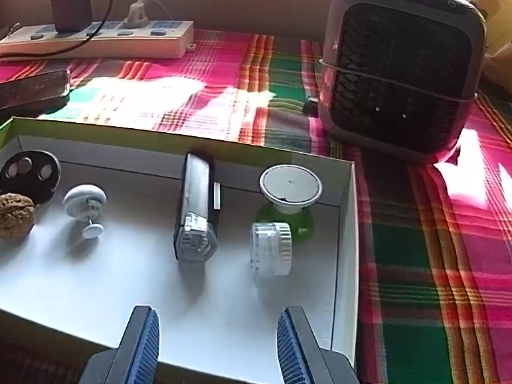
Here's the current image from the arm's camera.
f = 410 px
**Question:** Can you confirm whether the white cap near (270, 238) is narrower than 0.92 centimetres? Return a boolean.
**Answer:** False

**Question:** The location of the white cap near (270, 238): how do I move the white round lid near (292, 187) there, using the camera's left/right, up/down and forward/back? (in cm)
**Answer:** left: 1.4 / down: 2.6 / back: 1.7

